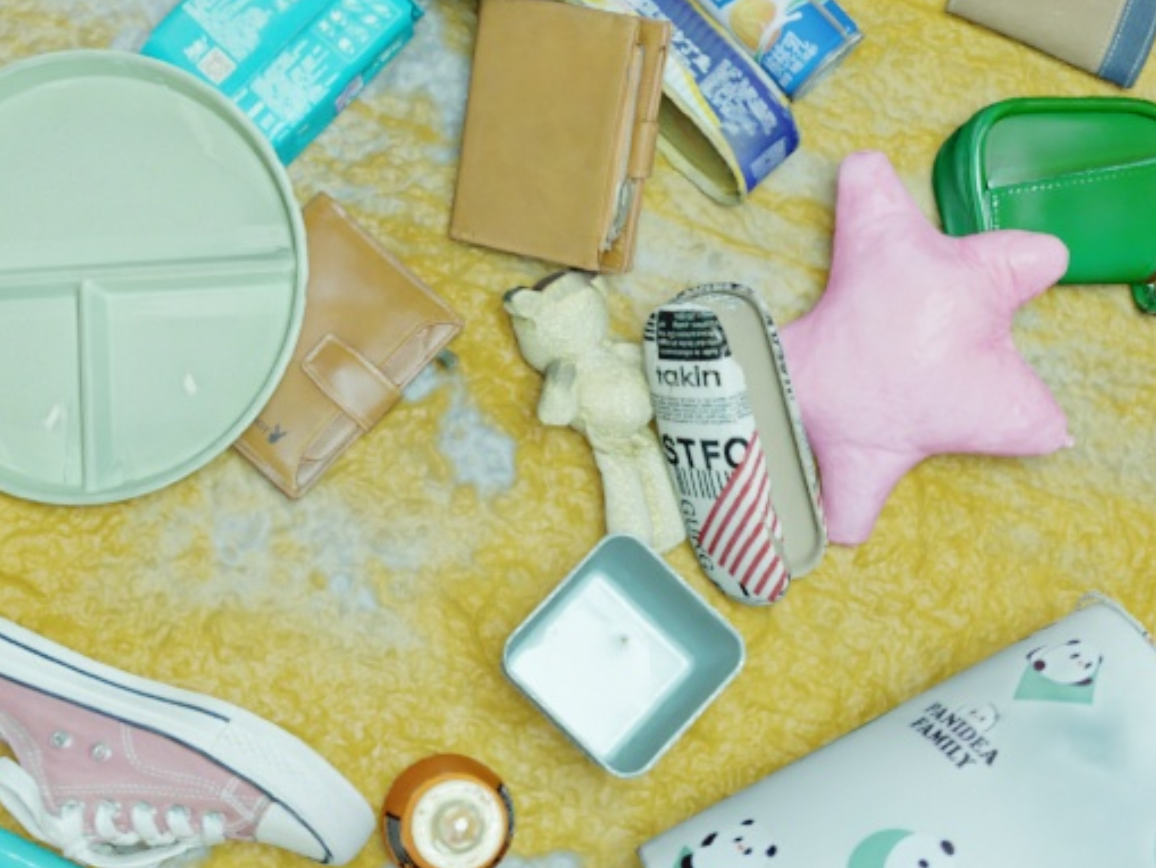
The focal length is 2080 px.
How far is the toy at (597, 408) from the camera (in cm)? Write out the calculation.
Edges: (568, 270), (654, 550)
True span ≈ 15.1 cm
Apparent span = √((654 - 568)² + (550 - 270)²) = 293 px
Depth = focal length × true span / apparent span = 2080 × 15.1 / 293 = 107.2 cm
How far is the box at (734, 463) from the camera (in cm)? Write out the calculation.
Edges: (685, 289), (776, 601)
True span ≈ 16.6 cm
Apparent span = √((776 - 685)² + (601 - 289)²) = 325 px
Depth = focal length × true span / apparent span = 2080 × 16.6 / 325 = 106.2 cm
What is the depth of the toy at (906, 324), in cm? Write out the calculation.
Edges: (859, 152), (859, 544)
True span ≈ 20.2 cm
Apparent span = 544 - 152 = 392 px
Depth = focal length × true span / apparent span = 2080 × 20.2 / 392 = 107.2 cm
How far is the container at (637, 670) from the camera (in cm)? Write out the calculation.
Edges: (689, 586), (556, 727)
True span ≈ 9.5 cm
Apparent span = √((689 - 556)² + (727 - 586)²) = 194 px
Depth = focal length × true span / apparent span = 2080 × 9.5 / 194 = 101.9 cm
